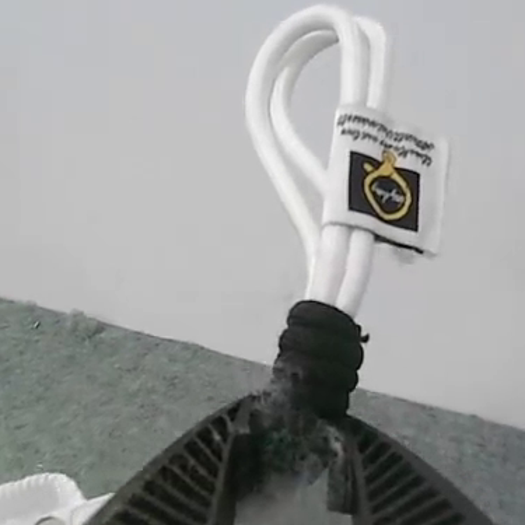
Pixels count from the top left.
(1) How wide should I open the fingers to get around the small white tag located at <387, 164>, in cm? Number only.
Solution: 2.5
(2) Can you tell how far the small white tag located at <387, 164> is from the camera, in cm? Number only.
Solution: 13.1
